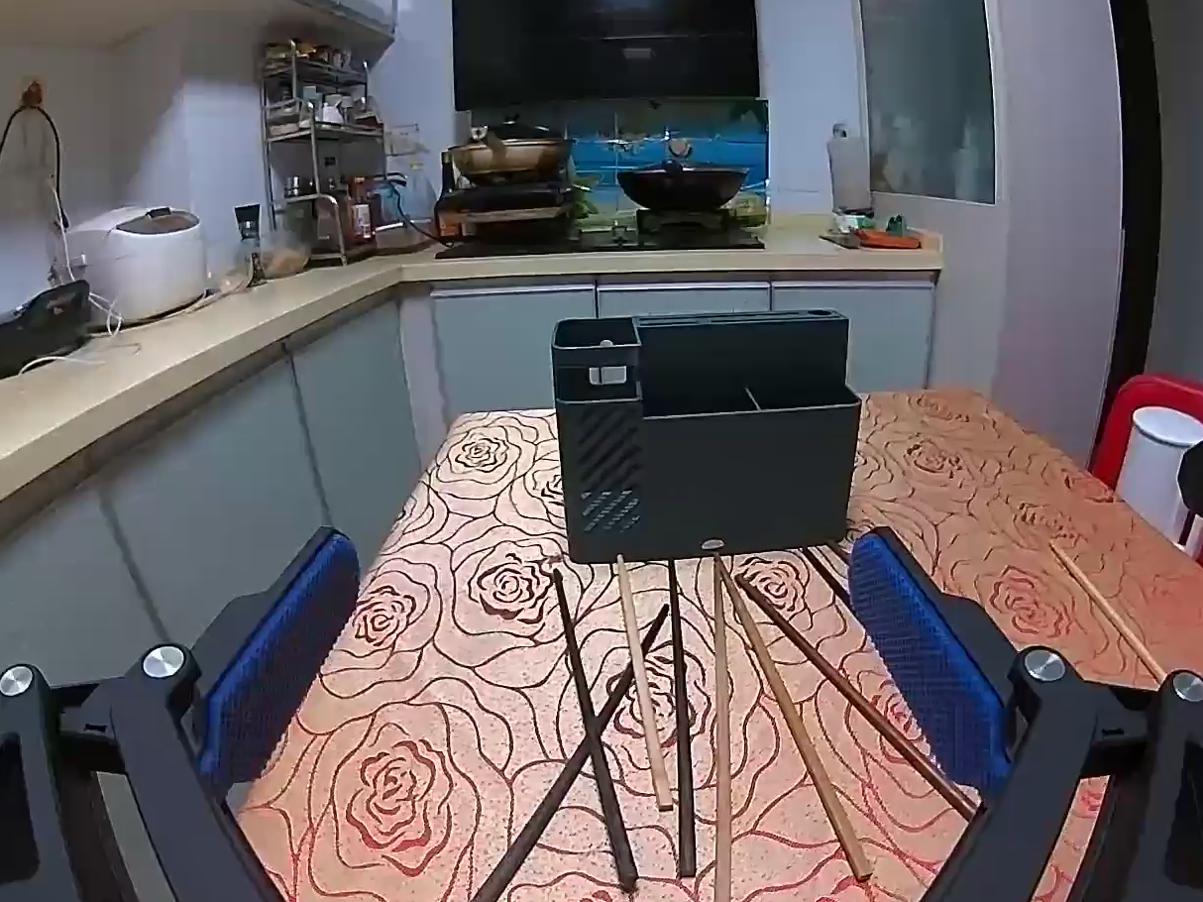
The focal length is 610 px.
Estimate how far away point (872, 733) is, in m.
0.253
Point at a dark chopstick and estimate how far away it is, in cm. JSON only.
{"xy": [548, 807], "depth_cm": 22.9}
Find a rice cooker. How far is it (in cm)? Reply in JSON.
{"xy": [141, 261], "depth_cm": 84.6}
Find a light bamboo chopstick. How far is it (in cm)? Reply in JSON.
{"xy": [625, 587], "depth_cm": 39.6}
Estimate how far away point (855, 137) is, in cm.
155.2
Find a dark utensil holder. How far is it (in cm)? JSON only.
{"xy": [697, 430], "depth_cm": 39.5}
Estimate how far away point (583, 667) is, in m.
0.327
